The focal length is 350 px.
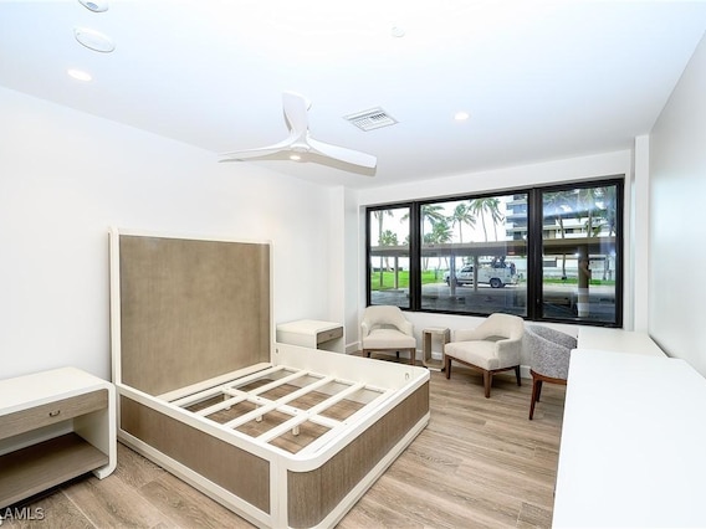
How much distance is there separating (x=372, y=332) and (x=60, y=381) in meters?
3.28

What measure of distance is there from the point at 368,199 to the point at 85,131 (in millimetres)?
3548

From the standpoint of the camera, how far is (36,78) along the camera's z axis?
225 cm

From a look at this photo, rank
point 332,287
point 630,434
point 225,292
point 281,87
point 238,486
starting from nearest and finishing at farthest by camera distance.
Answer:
point 630,434 < point 238,486 < point 281,87 < point 225,292 < point 332,287

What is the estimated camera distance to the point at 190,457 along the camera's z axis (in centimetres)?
217

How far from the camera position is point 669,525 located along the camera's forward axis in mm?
704

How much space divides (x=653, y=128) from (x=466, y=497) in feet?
10.6

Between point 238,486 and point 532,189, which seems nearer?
point 238,486

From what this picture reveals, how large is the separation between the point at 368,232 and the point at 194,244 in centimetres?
295

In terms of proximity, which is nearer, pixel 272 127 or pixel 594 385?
pixel 594 385

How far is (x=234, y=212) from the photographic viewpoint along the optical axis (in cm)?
392

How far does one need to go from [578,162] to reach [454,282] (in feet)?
6.82

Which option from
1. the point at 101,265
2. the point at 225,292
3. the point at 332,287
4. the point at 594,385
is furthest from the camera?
the point at 332,287

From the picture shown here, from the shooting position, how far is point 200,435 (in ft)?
6.91

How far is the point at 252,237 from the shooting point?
4.07m

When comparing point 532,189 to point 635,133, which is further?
point 532,189

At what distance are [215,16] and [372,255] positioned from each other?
429cm

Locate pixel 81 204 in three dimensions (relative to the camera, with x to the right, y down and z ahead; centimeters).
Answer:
(-211, -47, 274)

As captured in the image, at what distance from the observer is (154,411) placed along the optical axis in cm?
242

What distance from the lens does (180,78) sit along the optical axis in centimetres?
221

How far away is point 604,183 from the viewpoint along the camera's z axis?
3.84 meters

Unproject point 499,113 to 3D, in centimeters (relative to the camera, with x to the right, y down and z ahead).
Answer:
(112, -116, 267)

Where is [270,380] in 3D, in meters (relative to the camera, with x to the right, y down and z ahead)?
(-0.92, 1.29, 3.89)
